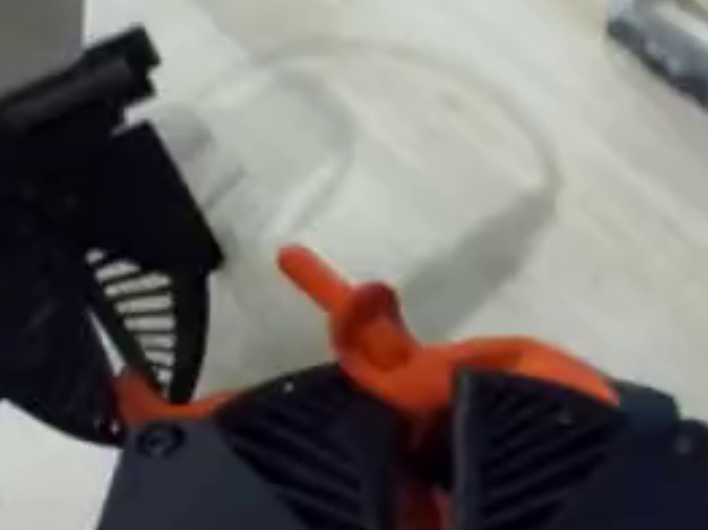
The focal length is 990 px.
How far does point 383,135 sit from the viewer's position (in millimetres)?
500

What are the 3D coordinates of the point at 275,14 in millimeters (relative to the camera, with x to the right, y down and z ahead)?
(-42, -137, 544)

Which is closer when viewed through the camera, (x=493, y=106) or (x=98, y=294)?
(x=98, y=294)

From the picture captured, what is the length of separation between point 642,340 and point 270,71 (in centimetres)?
24.0

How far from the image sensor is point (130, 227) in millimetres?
333

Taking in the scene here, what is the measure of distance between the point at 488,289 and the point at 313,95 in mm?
144

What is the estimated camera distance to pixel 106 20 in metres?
0.56

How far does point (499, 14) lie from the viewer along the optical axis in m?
0.52

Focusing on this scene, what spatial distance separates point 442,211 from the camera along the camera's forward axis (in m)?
0.48

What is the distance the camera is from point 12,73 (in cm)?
29.5

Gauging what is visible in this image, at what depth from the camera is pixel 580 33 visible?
20.03 inches

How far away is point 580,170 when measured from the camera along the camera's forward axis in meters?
0.47

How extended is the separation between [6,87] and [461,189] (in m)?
0.24

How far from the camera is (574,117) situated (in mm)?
488

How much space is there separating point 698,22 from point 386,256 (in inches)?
7.09

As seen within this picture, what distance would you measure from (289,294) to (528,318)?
113 mm

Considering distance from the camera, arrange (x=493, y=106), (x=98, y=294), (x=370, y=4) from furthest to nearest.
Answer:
(x=370, y=4) → (x=493, y=106) → (x=98, y=294)

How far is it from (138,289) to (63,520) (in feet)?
0.48

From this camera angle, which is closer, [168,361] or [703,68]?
[168,361]

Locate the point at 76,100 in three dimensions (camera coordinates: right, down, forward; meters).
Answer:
(-0.086, -0.051, 0.315)

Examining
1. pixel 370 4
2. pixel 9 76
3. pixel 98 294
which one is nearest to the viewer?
pixel 9 76

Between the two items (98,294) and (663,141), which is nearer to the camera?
(98,294)

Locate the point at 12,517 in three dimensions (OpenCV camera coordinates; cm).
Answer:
(-15.0, 11.2, 44.2)
